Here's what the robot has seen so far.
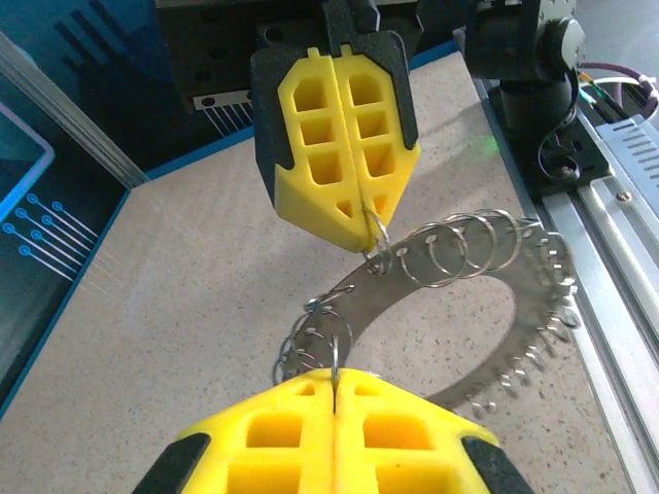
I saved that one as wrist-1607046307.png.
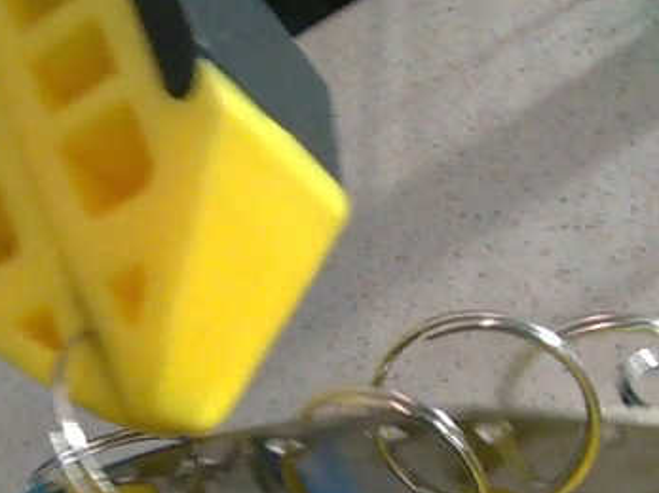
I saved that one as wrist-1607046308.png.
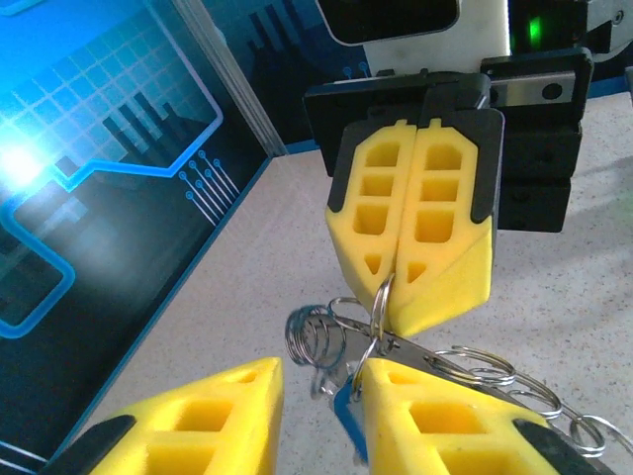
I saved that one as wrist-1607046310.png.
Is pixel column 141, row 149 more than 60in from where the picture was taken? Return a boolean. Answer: false
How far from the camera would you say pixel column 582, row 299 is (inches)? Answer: 15
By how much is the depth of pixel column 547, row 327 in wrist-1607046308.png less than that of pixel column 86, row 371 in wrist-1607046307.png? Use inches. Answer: 7
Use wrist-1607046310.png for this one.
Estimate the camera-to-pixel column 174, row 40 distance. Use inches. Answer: 31
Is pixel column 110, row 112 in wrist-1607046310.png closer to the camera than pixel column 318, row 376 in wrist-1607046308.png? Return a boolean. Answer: false
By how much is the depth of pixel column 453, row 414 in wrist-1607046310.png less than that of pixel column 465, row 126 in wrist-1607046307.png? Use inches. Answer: 17
